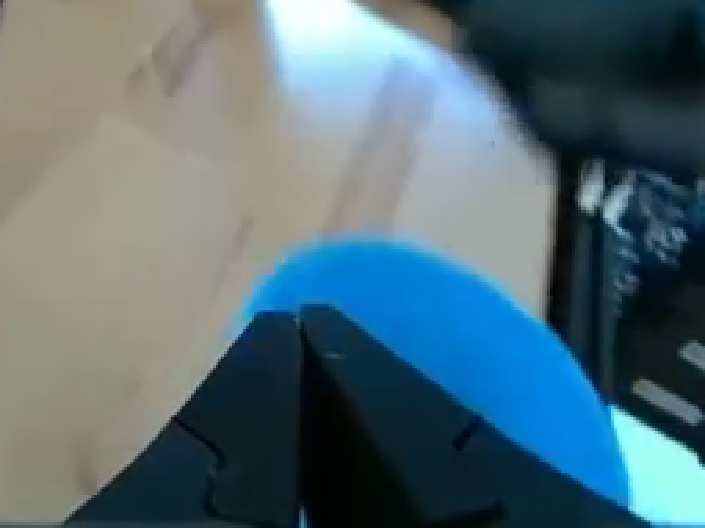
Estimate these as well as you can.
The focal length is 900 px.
[request] Does the camera see the surface at (280, 493) at a greater distance than the surface at (452, 178)?
[reply] No
[request] quick q: the surface at (225, 512) farther from cam than the surface at (388, 236)?
[reply] No
[request] Please report the distance between the lens and the surface at (620, 111). Tell me briefly.
[reply] Approximately 15.8 cm.
